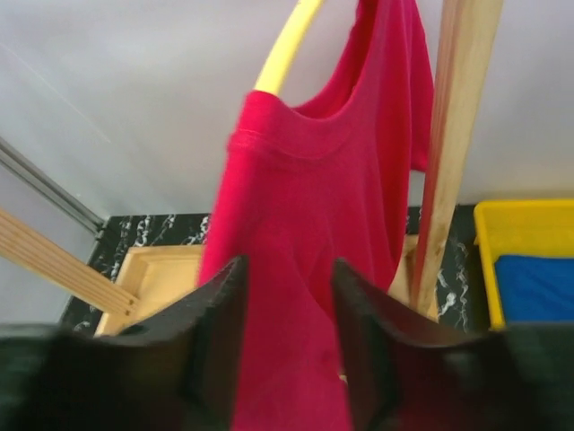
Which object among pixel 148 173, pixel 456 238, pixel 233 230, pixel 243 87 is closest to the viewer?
pixel 233 230

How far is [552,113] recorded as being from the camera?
0.463m

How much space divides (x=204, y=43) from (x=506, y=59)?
0.365 metres

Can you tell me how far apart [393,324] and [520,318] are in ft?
1.655

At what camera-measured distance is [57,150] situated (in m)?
0.655

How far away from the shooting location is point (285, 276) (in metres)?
0.169

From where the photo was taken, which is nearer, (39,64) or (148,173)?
(39,64)

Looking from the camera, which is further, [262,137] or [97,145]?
[97,145]

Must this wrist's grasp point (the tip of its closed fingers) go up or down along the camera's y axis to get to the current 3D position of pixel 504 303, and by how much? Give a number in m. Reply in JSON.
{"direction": "down", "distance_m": 0.100}

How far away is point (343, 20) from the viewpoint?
15.54 inches

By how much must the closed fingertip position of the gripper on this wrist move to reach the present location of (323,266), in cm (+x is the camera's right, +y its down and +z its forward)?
(2.1, 0.9, 6.1)

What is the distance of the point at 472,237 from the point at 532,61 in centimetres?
29.1

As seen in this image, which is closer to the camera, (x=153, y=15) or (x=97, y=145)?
(x=153, y=15)

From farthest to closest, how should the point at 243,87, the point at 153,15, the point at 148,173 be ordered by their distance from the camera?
1. the point at 148,173
2. the point at 243,87
3. the point at 153,15

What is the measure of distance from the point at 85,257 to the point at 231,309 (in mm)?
863

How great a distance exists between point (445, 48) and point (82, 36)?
1.514 feet

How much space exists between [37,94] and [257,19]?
0.384 m

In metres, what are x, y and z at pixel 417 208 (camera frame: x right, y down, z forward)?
(0.239, -0.020, 0.660)

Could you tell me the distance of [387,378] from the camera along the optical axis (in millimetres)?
64

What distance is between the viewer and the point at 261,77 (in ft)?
0.482

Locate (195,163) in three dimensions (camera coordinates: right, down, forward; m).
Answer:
(-0.175, -0.101, 0.643)

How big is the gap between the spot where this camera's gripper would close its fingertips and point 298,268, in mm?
34

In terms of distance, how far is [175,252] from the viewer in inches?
27.28

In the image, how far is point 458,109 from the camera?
0.629ft

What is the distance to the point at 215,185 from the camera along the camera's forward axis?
27.24 inches

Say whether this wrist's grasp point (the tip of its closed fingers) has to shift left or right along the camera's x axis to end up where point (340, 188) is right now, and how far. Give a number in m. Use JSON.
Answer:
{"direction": "right", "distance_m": 0.032}

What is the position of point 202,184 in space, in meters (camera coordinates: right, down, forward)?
(-0.174, -0.069, 0.694)
